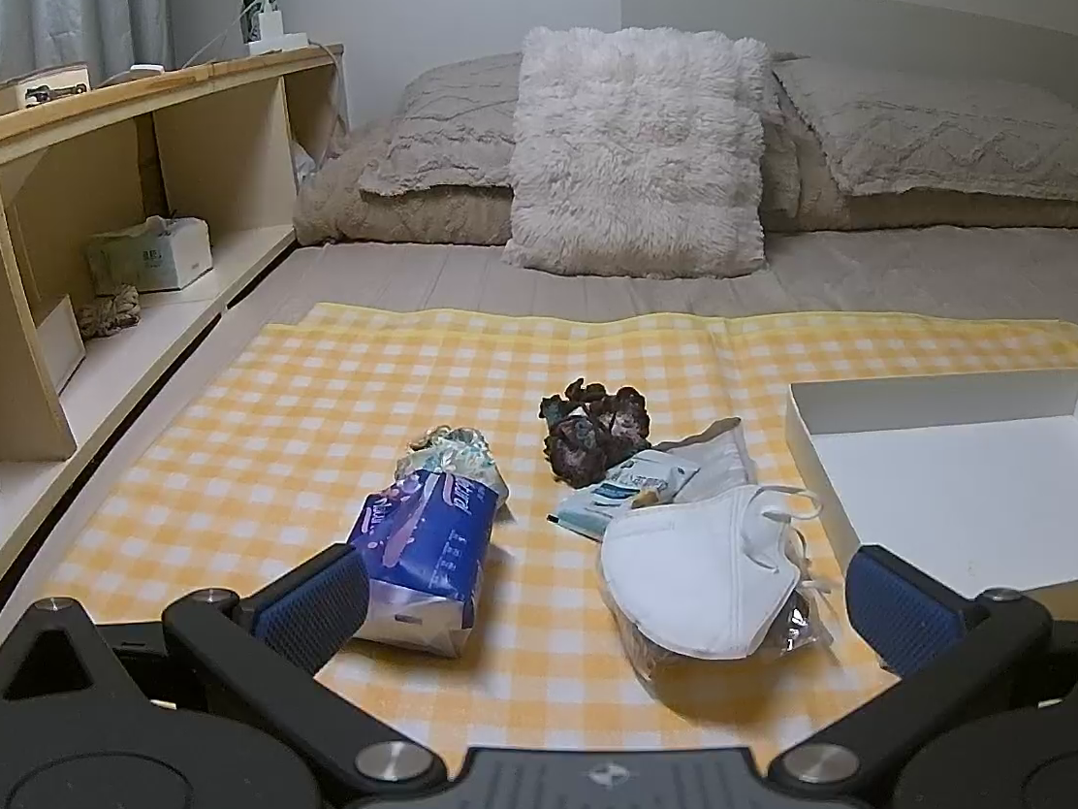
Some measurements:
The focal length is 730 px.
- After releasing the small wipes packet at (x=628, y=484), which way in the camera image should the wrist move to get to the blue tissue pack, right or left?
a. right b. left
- b
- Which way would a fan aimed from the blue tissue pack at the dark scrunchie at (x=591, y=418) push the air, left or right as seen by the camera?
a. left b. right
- b
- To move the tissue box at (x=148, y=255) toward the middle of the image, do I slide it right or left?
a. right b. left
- a
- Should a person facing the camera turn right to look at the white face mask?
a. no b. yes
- a
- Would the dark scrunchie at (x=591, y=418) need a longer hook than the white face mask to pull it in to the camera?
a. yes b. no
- a
